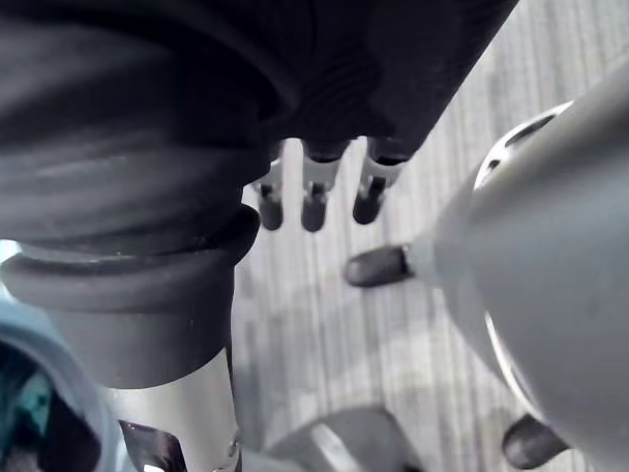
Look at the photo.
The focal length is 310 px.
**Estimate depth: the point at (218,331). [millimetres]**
It's 76 mm away.

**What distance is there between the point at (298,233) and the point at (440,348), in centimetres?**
roughly 34.2 cm

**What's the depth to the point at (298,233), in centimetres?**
It's 64.2 cm away.

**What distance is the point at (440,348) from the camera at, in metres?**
0.549 m.

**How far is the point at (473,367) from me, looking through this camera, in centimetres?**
53.1 cm.

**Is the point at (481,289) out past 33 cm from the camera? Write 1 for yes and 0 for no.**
0

